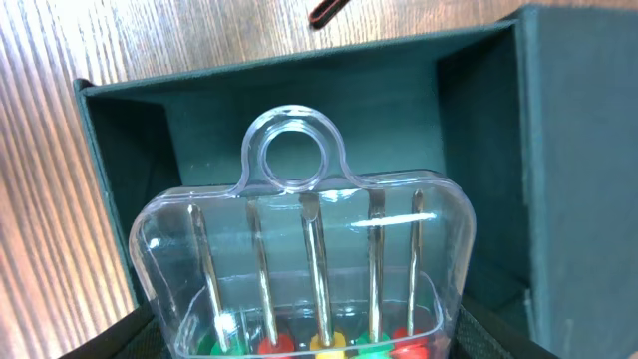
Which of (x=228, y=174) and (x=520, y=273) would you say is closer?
(x=520, y=273)

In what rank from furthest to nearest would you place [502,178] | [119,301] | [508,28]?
[119,301]
[502,178]
[508,28]

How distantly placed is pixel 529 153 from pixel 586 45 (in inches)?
2.34

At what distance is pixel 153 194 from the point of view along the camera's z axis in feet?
0.566

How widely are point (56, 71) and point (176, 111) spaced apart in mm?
78

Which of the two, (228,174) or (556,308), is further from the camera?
(228,174)

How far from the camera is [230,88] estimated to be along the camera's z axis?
0.195m

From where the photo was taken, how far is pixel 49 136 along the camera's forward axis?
206mm

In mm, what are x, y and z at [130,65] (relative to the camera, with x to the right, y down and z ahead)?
(-116, -71, 201)

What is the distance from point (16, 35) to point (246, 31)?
140 millimetres

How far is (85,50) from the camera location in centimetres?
19.9

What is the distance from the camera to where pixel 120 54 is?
7.85 inches

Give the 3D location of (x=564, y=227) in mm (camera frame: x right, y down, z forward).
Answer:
(117, 23, 150)

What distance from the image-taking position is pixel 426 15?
0.203m

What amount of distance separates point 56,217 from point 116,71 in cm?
10.7

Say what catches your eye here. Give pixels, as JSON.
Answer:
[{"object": "clear screwdriver pack", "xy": [304, 269]}]

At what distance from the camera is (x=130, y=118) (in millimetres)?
162

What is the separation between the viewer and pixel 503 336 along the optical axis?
0.063 m
